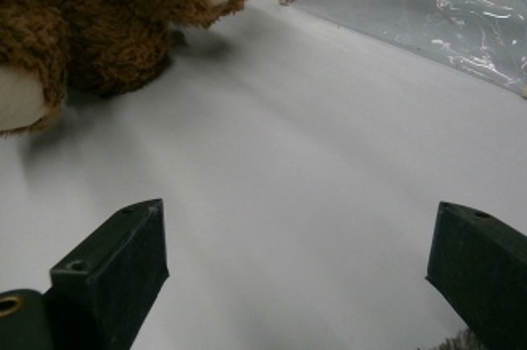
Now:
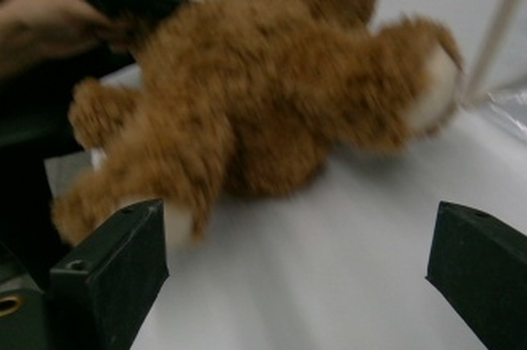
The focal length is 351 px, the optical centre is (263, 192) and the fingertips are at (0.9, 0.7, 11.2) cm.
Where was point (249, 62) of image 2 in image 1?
out of view
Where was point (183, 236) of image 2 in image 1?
[29, 121]
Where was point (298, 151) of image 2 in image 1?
[135, 39]
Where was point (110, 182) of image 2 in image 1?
out of view
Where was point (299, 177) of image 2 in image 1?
[147, 66]
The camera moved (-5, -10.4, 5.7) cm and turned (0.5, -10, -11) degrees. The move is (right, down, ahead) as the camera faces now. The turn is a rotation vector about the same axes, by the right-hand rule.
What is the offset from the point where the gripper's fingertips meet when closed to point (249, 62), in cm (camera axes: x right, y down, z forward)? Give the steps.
In image 1: out of view, so can't triangulate
Estimated depth ≈ 20.8 cm
Right of the camera = (x − centre x) × depth ÷ focal length = (249 − 263) × 20.8 ÷ 351 = -0.8 cm
Down from the camera = (y − centre y) × depth ÷ focal length = (62 − 192) × 20.8 ÷ 351 = -7.7 cm
Offset = (right, down, depth) − fingertips = (-0.8, -7.7, 20.8) − (0.9, 0.7, 11.2) = (-1.7, -8.4, 9.6) cm
Would closing now pinch that exact spot? no
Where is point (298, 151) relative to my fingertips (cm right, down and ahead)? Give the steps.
In image 1: (135, 39)
Lens distortion: small
With the camera's turn undone = (135, 39) rotated by (-0.5, 10, 11) degrees = (230, 34)
Disparity in y = 34 − 151 = -117 px
Pixels from centre = 34 − 192 = -158 px
Depth = (focal length × move down − pixels from centre × move ahead) ÷ disparity = (351 × (-10.4) − (-158) × 5.7) ÷ (-117) = (-3650.4 − (-900.6)) ÷ (-117) = -2749.8 ÷ (-117) = 23.5 cm
Right of the camera = (x − centre x) × depth ÷ focal length = (298 − 263) × 23.5 ÷ 351 = 2.3 cm
Down from the camera = (y − centre y) × depth ÷ focal length = (151 − 192) × 23.5 ÷ 351 = -2.7 cm
Offset = (right, down, depth) − fingertips = (2.3, -2.7, 23.5) − (0.9, 0.7, 11.2) = (1.4, -3.4, 12.3) cm
Would closing now pinch that exact spot? no
